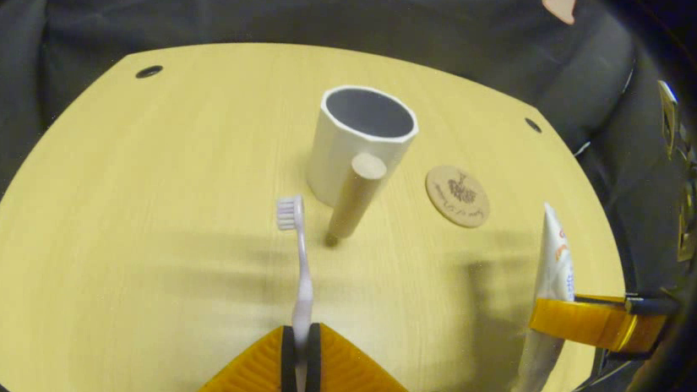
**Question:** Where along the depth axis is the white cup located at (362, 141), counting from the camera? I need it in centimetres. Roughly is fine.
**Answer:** 19 cm

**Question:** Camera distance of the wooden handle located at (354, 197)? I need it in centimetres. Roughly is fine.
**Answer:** 18 cm

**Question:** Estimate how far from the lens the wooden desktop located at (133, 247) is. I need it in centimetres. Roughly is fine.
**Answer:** 19 cm

